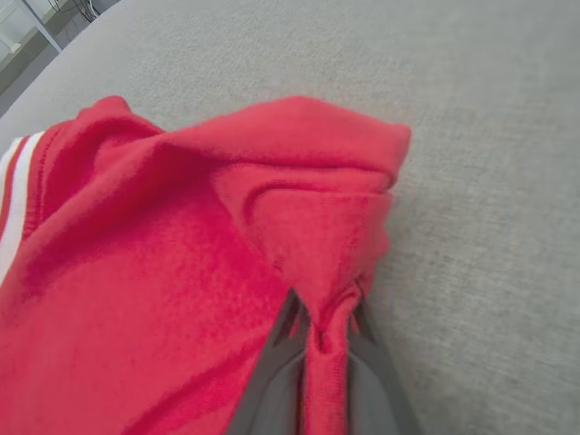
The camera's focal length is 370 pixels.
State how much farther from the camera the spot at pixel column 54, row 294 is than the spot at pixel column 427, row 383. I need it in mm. Around 61 millimetres.
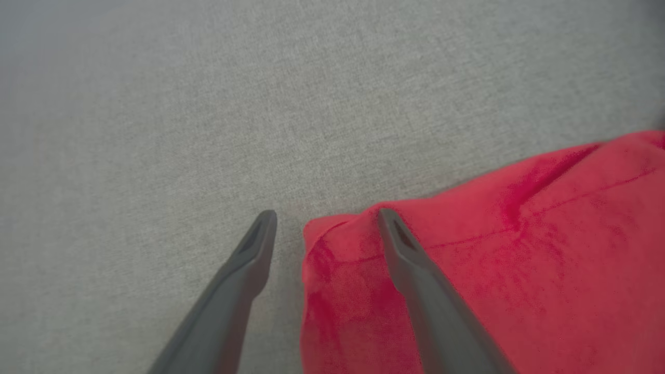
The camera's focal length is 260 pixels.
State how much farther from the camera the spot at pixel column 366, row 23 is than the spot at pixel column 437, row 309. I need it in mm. Around 87 millimetres.
